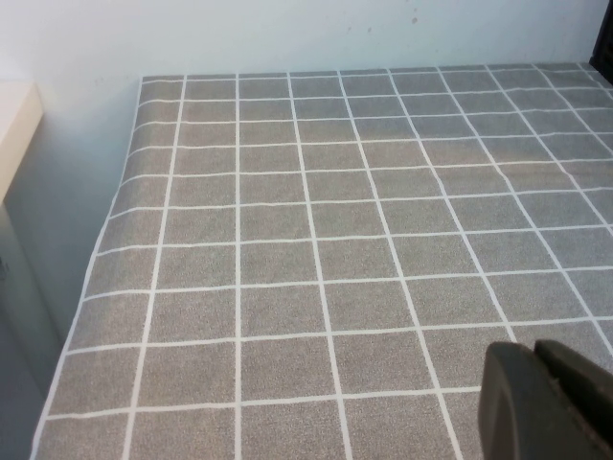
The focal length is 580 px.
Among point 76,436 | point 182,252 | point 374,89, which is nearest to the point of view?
point 76,436

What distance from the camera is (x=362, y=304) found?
0.330 meters

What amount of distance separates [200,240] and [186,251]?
0.56 inches

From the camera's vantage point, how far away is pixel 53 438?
0.849 feet

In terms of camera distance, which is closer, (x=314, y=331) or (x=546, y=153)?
(x=314, y=331)

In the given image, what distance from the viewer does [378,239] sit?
37.5 centimetres

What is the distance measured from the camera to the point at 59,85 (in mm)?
554

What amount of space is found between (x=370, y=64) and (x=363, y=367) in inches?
14.46

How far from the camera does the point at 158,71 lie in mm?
555

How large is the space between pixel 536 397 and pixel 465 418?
0.199m

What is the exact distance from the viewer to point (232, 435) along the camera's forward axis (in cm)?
26.4

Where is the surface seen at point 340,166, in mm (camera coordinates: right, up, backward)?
(29, 55, -444)

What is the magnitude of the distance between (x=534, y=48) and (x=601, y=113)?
0.373ft

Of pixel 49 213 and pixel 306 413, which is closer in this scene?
pixel 306 413

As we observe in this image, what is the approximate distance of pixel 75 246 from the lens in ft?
2.220

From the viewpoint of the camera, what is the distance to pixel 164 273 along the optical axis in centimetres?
34.6

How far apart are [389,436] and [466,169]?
242 millimetres

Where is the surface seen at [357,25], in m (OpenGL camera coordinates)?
(0.051, 0.200, -0.547)

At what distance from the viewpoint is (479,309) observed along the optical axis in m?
0.326

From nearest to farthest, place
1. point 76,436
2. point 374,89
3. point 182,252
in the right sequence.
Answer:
1. point 76,436
2. point 182,252
3. point 374,89

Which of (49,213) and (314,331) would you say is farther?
(49,213)

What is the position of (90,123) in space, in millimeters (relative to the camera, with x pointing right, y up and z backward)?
(-212, 114, -580)

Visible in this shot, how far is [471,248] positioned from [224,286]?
157 millimetres
